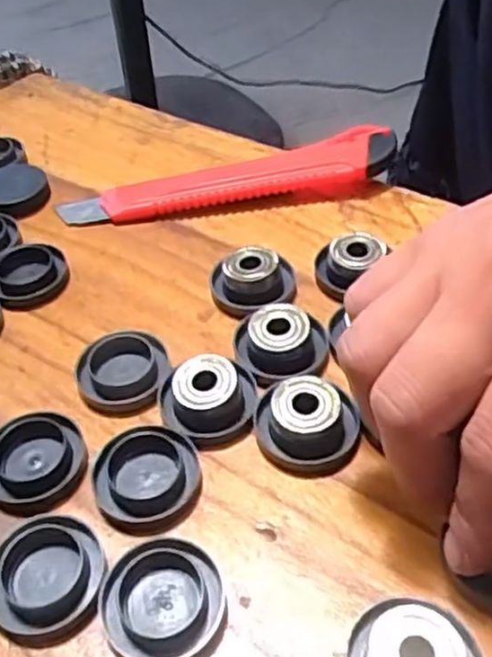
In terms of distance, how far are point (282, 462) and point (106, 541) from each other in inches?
2.28

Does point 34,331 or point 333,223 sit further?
point 333,223

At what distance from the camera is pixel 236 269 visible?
0.906ft

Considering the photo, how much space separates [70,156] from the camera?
1.204ft

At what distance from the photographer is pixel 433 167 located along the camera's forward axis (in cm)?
57.6

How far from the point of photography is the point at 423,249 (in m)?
0.202

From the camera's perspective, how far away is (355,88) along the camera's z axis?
134.4 centimetres

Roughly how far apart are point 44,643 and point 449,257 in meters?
0.147

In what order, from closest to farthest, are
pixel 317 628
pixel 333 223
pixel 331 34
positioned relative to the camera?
1. pixel 317 628
2. pixel 333 223
3. pixel 331 34

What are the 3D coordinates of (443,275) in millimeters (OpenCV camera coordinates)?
(50, -14, 185)

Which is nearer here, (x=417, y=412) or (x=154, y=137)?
(x=417, y=412)

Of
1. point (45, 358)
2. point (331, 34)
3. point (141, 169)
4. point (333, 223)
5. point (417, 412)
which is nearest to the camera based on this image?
point (417, 412)

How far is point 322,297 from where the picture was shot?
27.9 centimetres

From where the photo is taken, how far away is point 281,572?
210mm

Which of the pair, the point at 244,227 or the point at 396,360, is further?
the point at 244,227

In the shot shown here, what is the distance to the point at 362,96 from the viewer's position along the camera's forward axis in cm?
134.8

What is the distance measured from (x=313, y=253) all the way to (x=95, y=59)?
169.6cm

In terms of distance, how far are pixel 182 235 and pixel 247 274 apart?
0.175 feet

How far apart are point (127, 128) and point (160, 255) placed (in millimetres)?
111

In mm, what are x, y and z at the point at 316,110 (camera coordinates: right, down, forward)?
(133, -411, 1327)

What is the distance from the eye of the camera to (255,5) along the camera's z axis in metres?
1.676

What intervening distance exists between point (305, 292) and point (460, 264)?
104 millimetres

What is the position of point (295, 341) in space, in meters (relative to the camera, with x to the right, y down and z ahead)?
(0.017, 0.004, 0.251)
